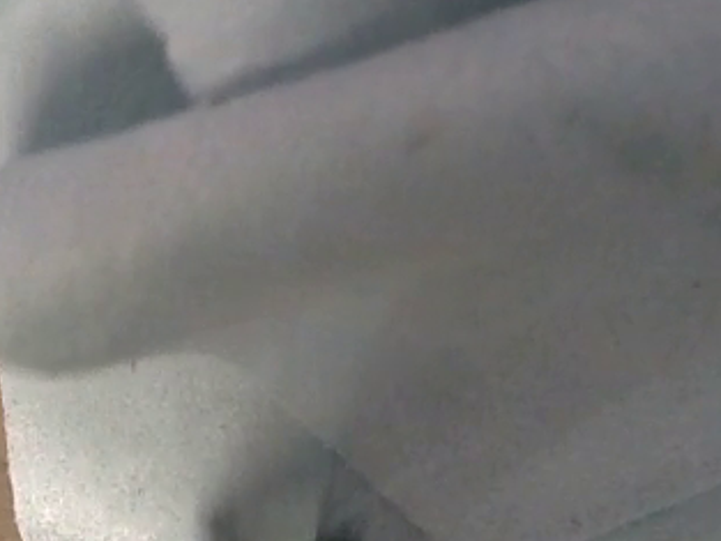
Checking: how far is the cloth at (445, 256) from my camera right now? 2.9 inches
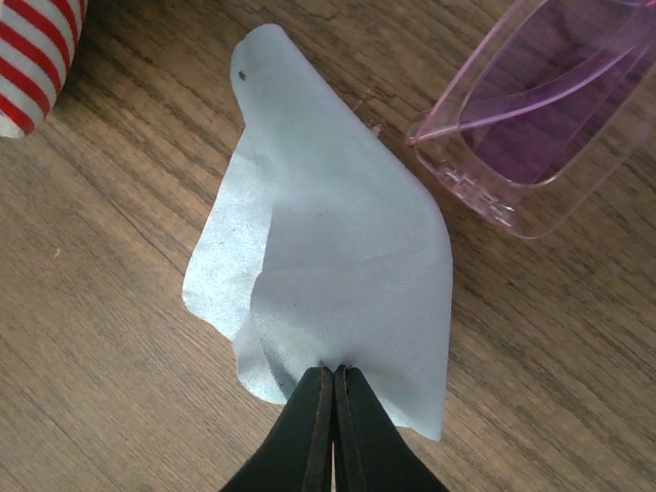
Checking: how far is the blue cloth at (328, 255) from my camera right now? 4.9 inches
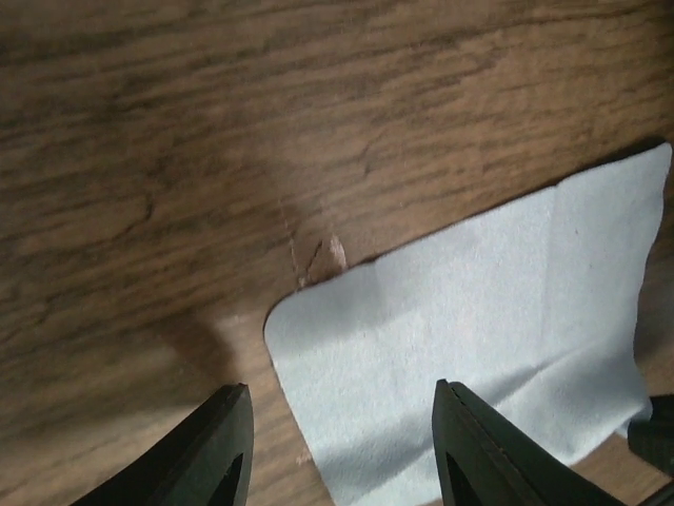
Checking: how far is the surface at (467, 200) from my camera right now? 4.2 inches
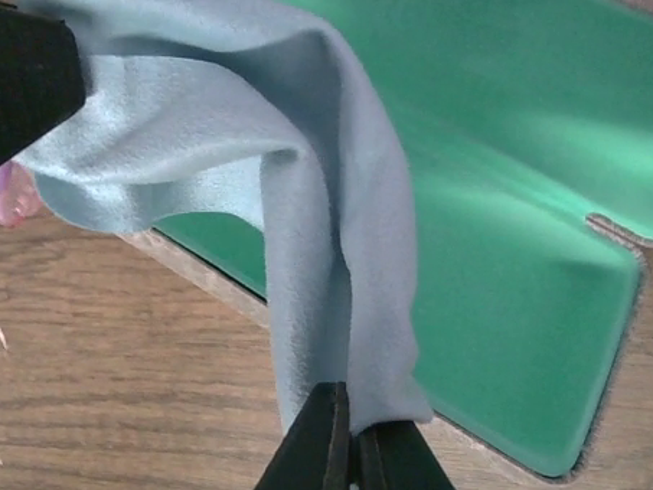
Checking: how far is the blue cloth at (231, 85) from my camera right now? 3.5 inches
